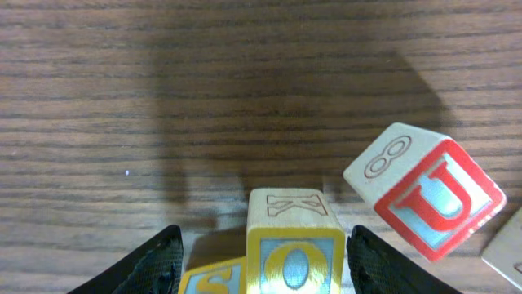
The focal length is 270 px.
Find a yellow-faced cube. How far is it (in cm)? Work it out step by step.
Location: (294, 229)
Edges: (247, 241), (344, 241)
Span in the image = 344 - 247 = 97 px
Actual span: about 2.9 cm
Distance = focal length * actual span / span in the image = 270 * 2.9 / 97 = 8.1 cm
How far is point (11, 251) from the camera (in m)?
0.11
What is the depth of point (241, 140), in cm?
10.4
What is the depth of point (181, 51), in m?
0.10
